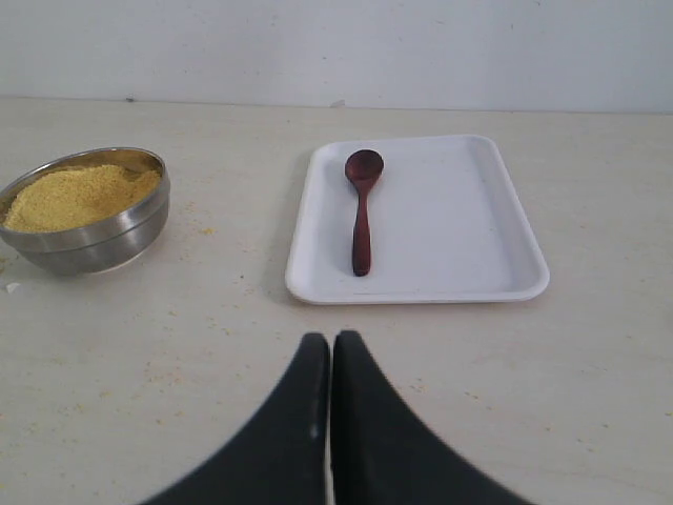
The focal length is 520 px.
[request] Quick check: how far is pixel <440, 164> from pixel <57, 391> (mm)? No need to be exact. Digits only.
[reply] 397
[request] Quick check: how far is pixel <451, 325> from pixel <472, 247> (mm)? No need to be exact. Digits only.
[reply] 92
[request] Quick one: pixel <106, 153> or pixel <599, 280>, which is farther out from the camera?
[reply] pixel <106, 153>
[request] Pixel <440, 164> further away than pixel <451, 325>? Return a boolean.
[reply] True
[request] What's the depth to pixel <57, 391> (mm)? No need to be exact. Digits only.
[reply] 345
